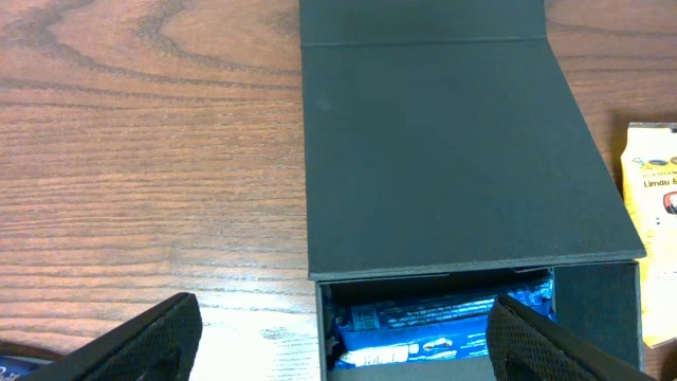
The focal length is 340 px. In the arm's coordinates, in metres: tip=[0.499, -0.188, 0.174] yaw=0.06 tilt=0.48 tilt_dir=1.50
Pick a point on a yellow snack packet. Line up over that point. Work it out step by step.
Yellow snack packet: at (650, 155)
Spot straight below the gripper: (326, 254)
Offset right in the picture ≈ 0.250 m
Offset up in the picture ≈ 0.068 m
Picture right, in the arm's axes = (cos(yaw), sin(yaw)) = (cos(0.06), sin(0.06)) = (0.998, 0.060)
Picture up, in the arm's axes = (-sin(yaw), cos(yaw)) = (-0.060, 0.998)
Move = offset right × picture right + offset up × picture up = 0.250 × (0.998, 0.060) + 0.068 × (-0.060, 0.998) = (0.245, 0.083) m
Goal = tip + move = (0.499, -0.188) + (0.245, 0.083) = (0.744, -0.105) m
Distance to move = √(0.245² + 0.083²) = 0.259 m
Lined up to begin with (within 0.02 m)? 0.259 ≥ 0.02, so no
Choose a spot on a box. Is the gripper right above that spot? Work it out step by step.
Box: at (461, 192)
Spot straight below the gripper: (326, 254)
Offset right in the picture ≈ 0.083 m
Offset up in the picture ≈ 0.036 m
Picture right, in the arm's axes = (cos(yaw), sin(yaw)) = (cos(0.06), sin(0.06)) = (0.998, 0.060)
Picture up, in the arm's axes = (-sin(yaw), cos(yaw)) = (-0.060, 0.998)
Move = offset right × picture right + offset up × picture up = 0.083 × (0.998, 0.060) + 0.036 × (-0.060, 0.998) = (0.081, 0.041) m
Goal = tip + move = (0.499, -0.188) + (0.081, 0.041) = (0.580, -0.147) m
Distance to move = √(0.081² + 0.041²) = 0.091 m
Lined up (within 0.02 m)? 0.091 ≥ 0.02, so no
